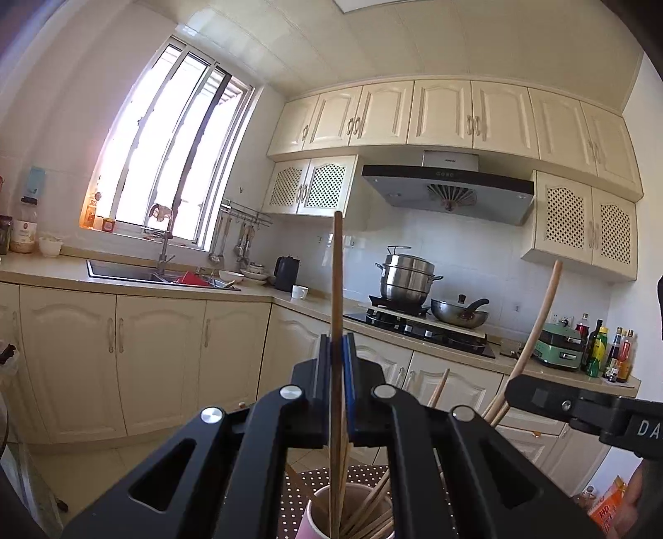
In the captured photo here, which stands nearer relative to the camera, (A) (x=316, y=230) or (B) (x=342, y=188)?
(B) (x=342, y=188)

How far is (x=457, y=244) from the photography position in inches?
58.31

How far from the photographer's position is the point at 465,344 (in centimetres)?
107.2

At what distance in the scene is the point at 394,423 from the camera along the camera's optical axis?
6.4cm

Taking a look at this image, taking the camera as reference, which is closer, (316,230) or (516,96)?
(516,96)

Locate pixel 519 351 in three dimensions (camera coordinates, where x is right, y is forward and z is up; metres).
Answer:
(0.952, 1.013, -0.379)

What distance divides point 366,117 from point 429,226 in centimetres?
83.0

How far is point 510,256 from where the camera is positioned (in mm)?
1293

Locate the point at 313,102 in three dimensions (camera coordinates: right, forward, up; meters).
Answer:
(-0.152, 1.652, 1.371)

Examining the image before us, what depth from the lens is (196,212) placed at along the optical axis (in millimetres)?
1594

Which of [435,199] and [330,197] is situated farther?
[330,197]

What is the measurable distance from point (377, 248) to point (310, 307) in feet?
2.334

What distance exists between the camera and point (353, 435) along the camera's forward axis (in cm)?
6.5

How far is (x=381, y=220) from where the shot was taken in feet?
5.826

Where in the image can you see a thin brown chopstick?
(337, 265)

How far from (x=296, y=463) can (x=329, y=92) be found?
243.2 cm

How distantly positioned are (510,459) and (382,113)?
67.15 inches

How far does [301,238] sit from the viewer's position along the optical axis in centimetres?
210.8
